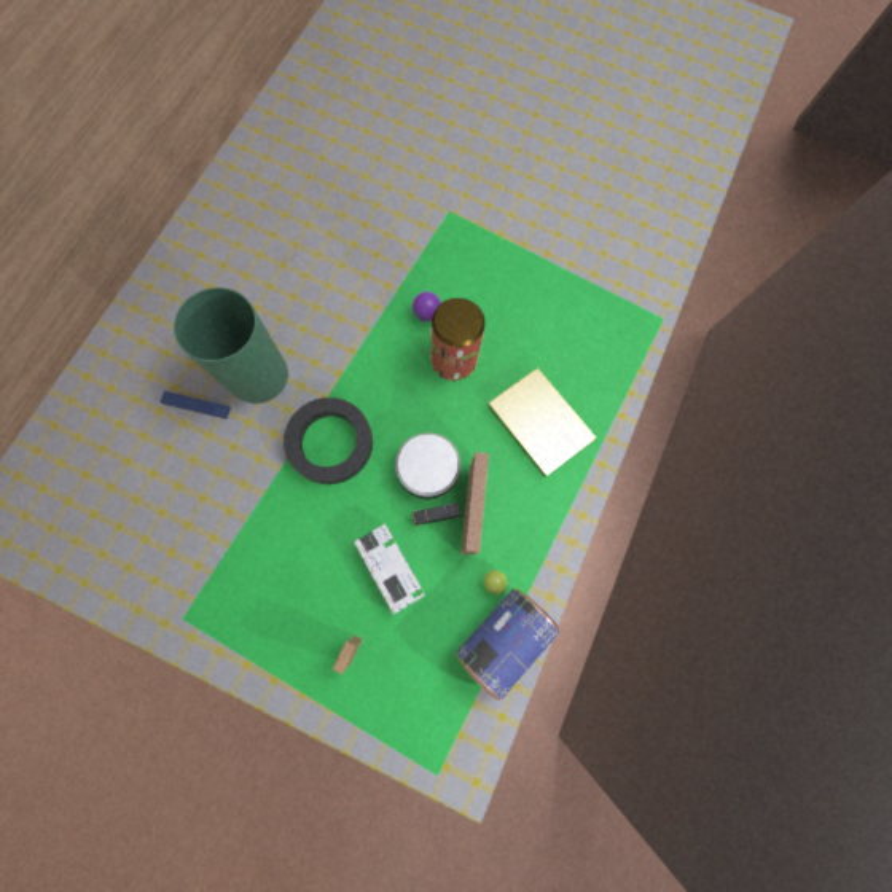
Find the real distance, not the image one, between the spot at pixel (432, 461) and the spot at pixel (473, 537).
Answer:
about 4.8 inches
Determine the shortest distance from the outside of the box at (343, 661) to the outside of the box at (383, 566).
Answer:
about 2.0 inches
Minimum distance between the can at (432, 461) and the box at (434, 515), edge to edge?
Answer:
about 0.6 inches
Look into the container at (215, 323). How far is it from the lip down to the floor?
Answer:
about 6.0 inches
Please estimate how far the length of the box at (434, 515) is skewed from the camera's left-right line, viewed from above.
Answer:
about 12 deg
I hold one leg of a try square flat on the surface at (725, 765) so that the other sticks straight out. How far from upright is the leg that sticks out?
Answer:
about 90 deg
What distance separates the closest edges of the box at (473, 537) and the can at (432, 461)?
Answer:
about 0.6 inches
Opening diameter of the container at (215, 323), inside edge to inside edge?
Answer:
about 3.5 inches
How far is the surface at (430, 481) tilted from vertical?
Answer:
about 90 deg
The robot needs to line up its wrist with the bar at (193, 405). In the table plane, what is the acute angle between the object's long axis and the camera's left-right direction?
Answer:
about 13 deg
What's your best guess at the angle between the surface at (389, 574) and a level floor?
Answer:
about 0 deg
